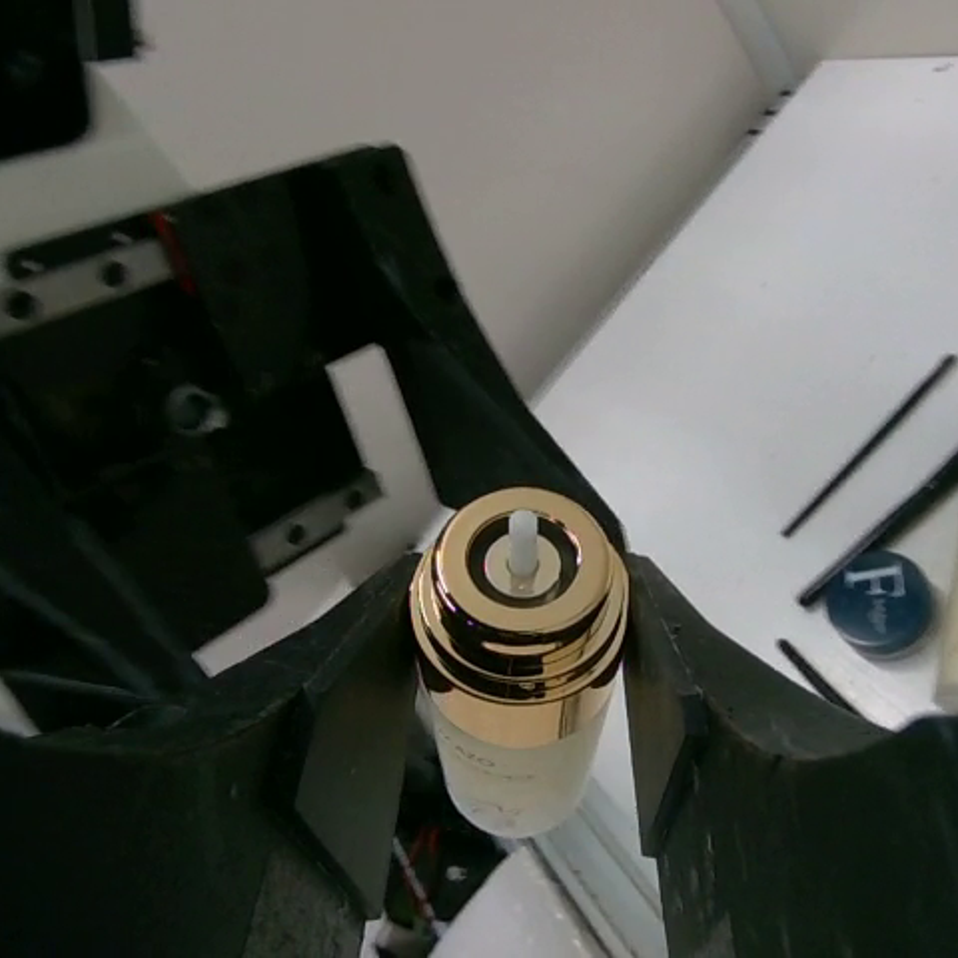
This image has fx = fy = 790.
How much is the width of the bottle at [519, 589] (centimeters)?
Around 3.1 cm across.

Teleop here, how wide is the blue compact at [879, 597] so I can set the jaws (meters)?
Looks like 0.061 m.

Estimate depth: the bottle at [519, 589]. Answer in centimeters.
Roughly 11.6 cm from the viewpoint.

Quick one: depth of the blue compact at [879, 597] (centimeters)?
The depth is 47.4 cm.

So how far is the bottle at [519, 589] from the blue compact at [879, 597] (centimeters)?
About 41.6 cm apart.

